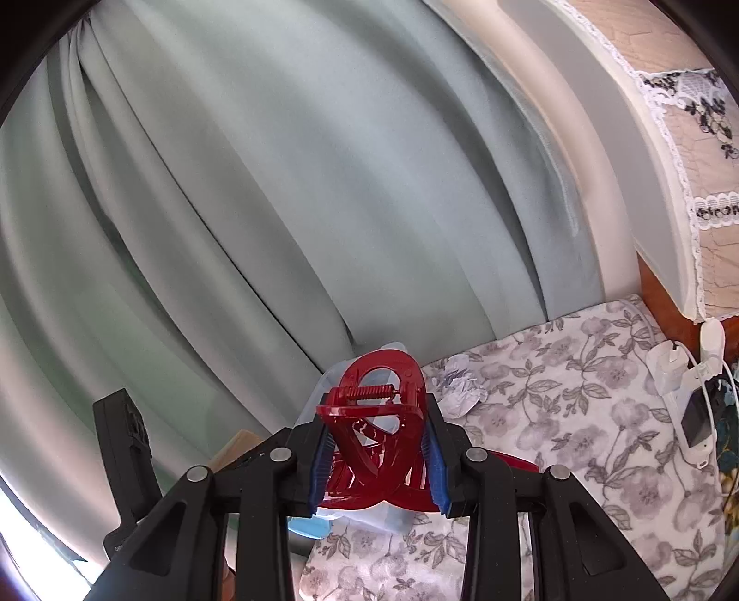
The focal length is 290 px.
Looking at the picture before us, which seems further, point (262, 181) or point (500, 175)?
point (262, 181)

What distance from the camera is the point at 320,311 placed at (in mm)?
572

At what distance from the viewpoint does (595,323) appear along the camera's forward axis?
0.40 m

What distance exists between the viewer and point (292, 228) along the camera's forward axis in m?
0.44

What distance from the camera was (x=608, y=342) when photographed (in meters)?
0.35

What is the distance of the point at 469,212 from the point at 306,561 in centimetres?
67.6

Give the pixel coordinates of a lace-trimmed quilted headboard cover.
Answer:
(693, 139)

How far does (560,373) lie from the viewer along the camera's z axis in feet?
1.28

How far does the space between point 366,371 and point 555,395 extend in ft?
1.29

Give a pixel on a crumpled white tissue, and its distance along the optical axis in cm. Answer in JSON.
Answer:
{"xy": [460, 384], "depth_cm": 46.0}

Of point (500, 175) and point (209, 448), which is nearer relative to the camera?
point (500, 175)

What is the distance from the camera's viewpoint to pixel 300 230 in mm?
447

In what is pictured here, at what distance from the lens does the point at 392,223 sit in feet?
1.43

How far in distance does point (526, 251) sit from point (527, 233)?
4.0 cm

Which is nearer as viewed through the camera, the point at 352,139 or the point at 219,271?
the point at 352,139

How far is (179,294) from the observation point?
1.372ft

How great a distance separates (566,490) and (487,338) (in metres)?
0.53

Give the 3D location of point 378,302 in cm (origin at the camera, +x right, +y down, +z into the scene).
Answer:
(0.7, -4.3, 52.6)

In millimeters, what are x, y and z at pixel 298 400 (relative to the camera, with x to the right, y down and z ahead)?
(-160, 156, 563)
